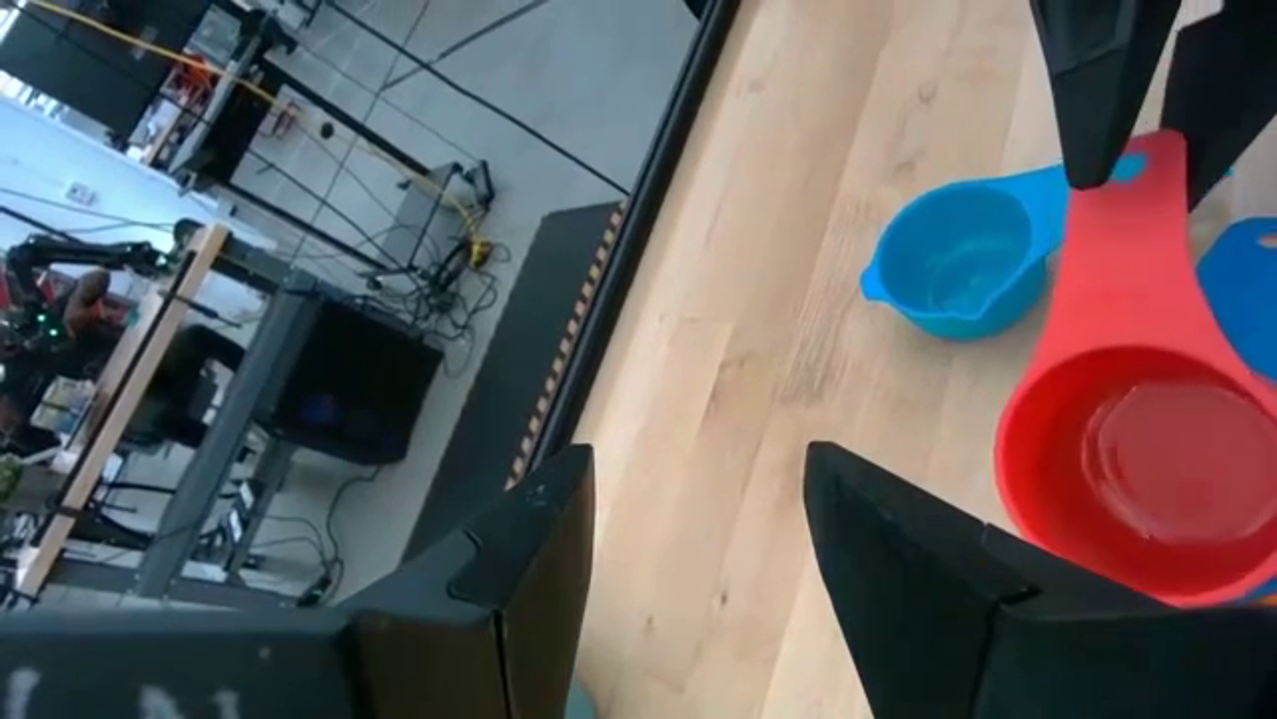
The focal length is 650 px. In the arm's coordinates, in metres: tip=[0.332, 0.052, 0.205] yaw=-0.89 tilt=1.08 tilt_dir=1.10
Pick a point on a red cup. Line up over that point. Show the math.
Red cup: at (1138, 430)
Spot straight below the gripper: (1010, 657)
Offset right in the image ≈ 0.067 m
Offset up in the image ≈ 0.048 m
Image right, in the arm's axes = (cos(yaw), sin(yaw)) = (cos(-0.89), sin(-0.89)) = (0.629, -0.777)
Image up, in the arm's axes = (-sin(yaw), cos(yaw)) = (0.777, 0.629)
Move = offset right × image right + offset up × image up = 0.067 × (0.629, -0.777) + 0.048 × (0.777, 0.629) = (0.079, -0.022) m
Goal = tip + move = (0.332, 0.052) + (0.079, -0.022) = (0.411, 0.030) m
Distance to move = √(0.079² + (-0.022)²) = 0.082 m
Lined up before the move (within 0.02 m)? 0.082 ≥ 0.02, so no
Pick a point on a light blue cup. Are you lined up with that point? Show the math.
Light blue cup: at (954, 270)
Spot straight below the gripper: (1010, 657)
Offset right in the image ≈ 0.029 m, after correcting for the viewing angle (in raw pixels, the point is left of the landing spot)
Offset up in the image ≈ 0.177 m
Image right, in the arm's axes = (cos(yaw), sin(yaw)) = (cos(-0.89), sin(-0.89)) = (0.629, -0.777)
Image up, in the arm's axes = (-sin(yaw), cos(yaw)) = (0.777, 0.629)
Move = offset right × image right + offset up × image up = 0.029 × (0.629, -0.777) + 0.177 × (0.777, 0.629) = (0.156, 0.089) m
Goal = tip + move = (0.332, 0.052) + (0.156, 0.089) = (0.488, 0.141) m
Distance to move = √(0.156² + 0.089²) = 0.180 m
Lined up (within 0.02 m)? 0.180 ≥ 0.02, so no
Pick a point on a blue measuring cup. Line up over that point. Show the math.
Blue measuring cup: at (1240, 262)
Spot straight below the gripper: (1010, 657)
Offset right in the image ≈ 0.114 m
Offset up in the image ≈ 0.101 m
Image right, in the arm's axes = (cos(yaw), sin(yaw)) = (cos(-0.89), sin(-0.89)) = (0.629, -0.777)
Image up, in the arm's axes = (-sin(yaw), cos(yaw)) = (0.777, 0.629)
Move = offset right × image right + offset up × image up = 0.114 × (0.629, -0.777) + 0.101 × (0.777, 0.629) = (0.150, -0.025) m
Goal = tip + move = (0.332, 0.052) + (0.150, -0.025) = (0.482, 0.027) m
Distance to move = √(0.150² + (-0.025)²) = 0.152 m
Lined up before the move (within 0.02 m)? 0.152 ≥ 0.02, so no
